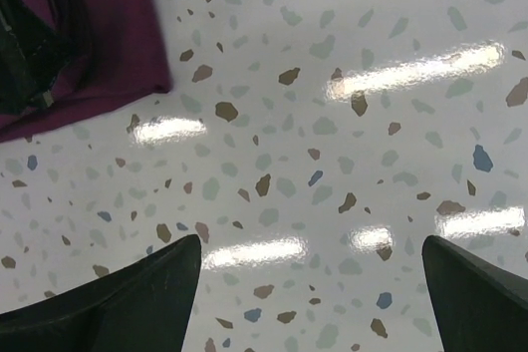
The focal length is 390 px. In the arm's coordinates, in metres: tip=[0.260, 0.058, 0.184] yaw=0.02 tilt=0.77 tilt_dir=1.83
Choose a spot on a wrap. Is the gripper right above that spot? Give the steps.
Wrap: at (108, 41)
Spot straight below the gripper: (363, 191)
Error right in the image ≈ -0.207 m
Error up in the image ≈ 0.123 m
Image right, in the arm's axes = (cos(yaw), sin(yaw)) = (cos(0.02), sin(0.02)) = (1.000, 0.020)
Image up, in the arm's axes = (-sin(yaw), cos(yaw)) = (-0.020, 1.000)
Move = error right × image right + error up × image up = -0.207 × (1.000, 0.020) + 0.123 × (-0.020, 1.000) = (-0.209, 0.119) m
Goal = tip + move = (0.260, 0.058) + (-0.209, 0.119) = (0.051, 0.177) m
Distance to move = √((-0.209)² + 0.119²) = 0.241 m
Lined up (within 0.02 m)? 0.241 ≥ 0.02, so no
